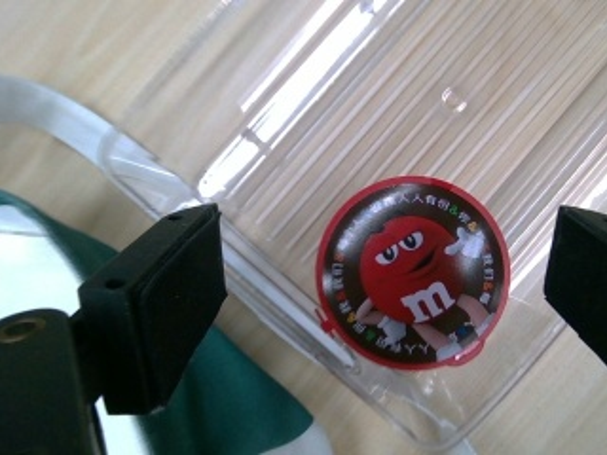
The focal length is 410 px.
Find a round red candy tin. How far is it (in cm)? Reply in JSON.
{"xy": [414, 275], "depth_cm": 13.2}
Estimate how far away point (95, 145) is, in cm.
21.7
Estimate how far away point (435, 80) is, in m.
0.219
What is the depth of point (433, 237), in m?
0.132
